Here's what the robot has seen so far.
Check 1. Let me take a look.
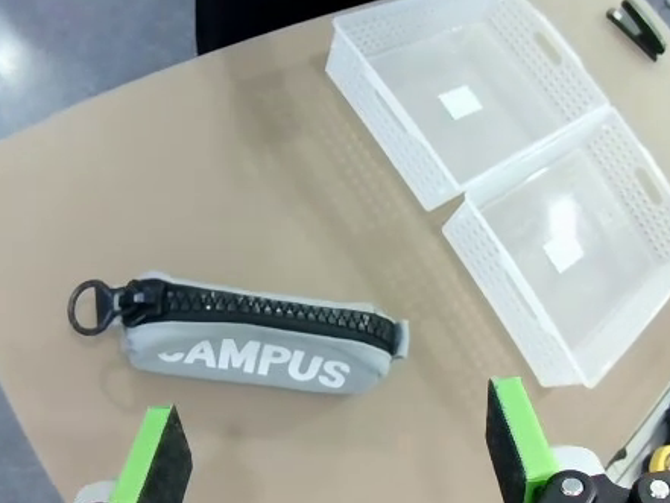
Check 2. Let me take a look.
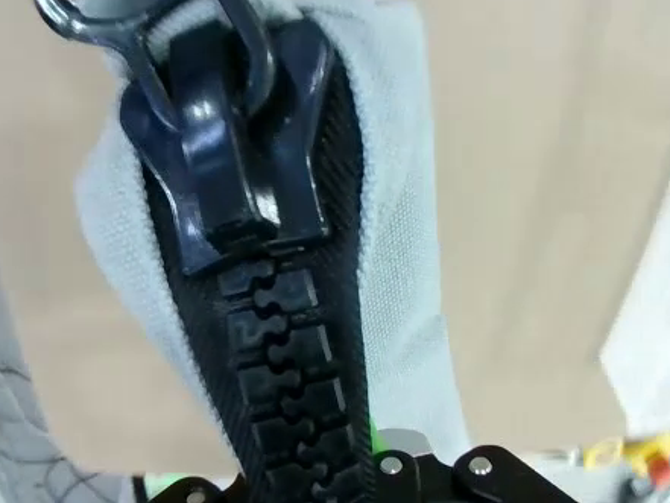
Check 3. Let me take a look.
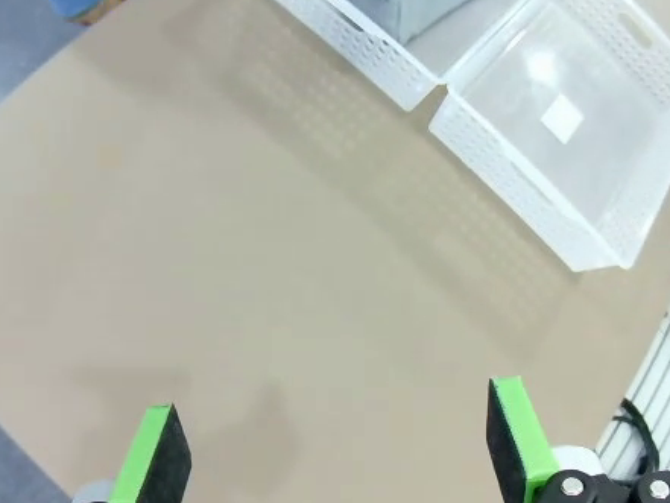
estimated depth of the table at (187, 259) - 41 cm
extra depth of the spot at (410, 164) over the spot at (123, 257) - 7 cm
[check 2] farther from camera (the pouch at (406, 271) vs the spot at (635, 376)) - the spot at (635, 376)
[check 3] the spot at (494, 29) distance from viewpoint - 45 cm
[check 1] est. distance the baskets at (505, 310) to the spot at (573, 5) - 59 cm
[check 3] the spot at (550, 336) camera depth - 47 cm
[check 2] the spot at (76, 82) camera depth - 25 cm
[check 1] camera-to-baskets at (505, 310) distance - 52 cm
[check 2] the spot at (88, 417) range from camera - 37 cm
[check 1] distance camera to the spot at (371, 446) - 46 cm
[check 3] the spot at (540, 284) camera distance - 48 cm
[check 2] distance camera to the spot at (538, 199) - 32 cm
